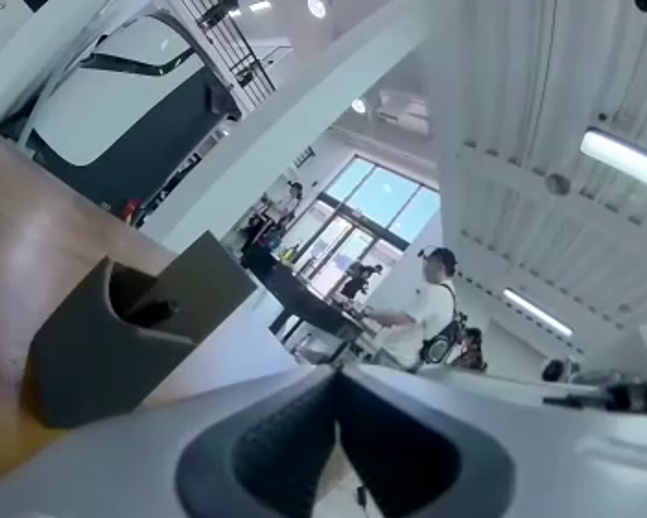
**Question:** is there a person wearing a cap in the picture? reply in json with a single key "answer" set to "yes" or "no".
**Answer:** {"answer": "yes"}

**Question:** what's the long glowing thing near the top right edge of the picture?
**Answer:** a ceiling light

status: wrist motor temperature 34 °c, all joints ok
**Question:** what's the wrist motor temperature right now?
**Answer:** 34 °c

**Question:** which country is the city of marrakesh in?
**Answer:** morocco

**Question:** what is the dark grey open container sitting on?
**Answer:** it's sitting on a brown wooden-looking surface.

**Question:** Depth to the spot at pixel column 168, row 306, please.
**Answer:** 15.3 centimetres

